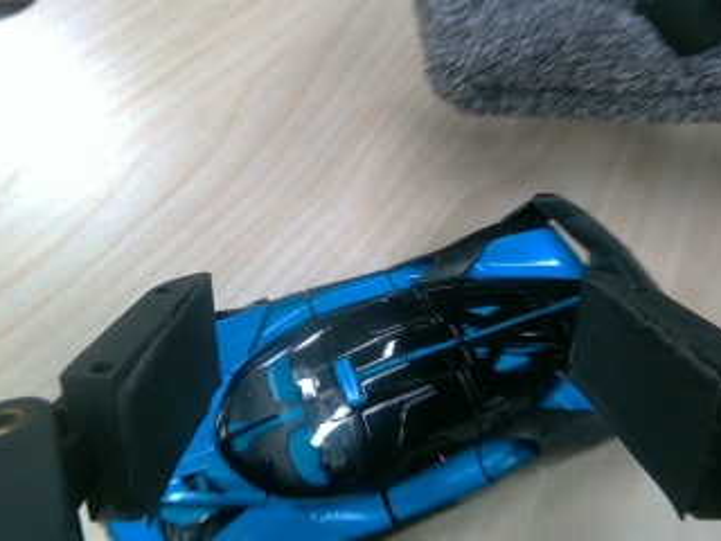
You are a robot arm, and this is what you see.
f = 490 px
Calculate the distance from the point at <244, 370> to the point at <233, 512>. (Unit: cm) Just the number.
3.2
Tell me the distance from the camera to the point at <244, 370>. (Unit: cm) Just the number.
12.0
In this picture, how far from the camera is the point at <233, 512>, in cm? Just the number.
10.6
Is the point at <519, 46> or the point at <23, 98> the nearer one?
point at <519, 46>
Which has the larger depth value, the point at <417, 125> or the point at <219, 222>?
point at <417, 125>
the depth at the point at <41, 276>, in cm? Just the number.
15.5
